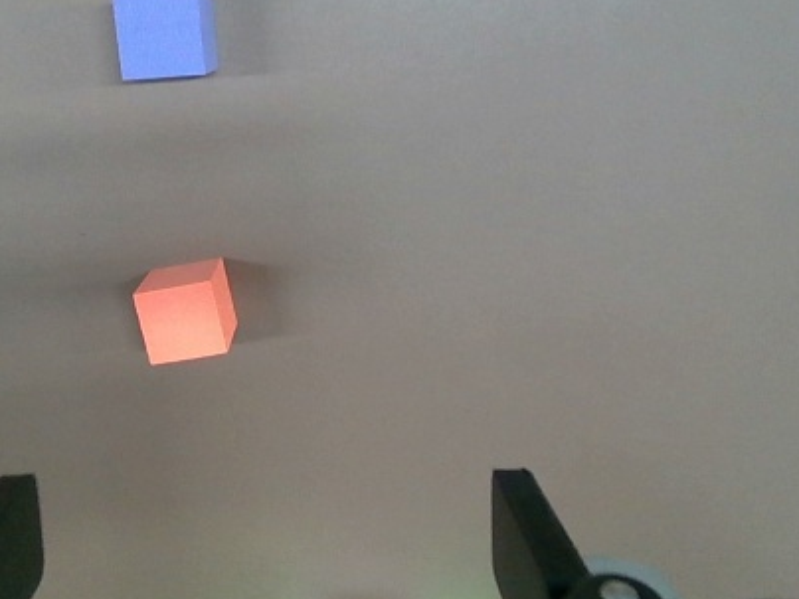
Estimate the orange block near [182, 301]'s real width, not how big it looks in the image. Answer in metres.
0.074
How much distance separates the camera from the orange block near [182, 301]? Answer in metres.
0.585
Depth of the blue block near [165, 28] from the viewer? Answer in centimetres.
53.0
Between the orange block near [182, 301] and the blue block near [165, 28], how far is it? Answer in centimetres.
20.4
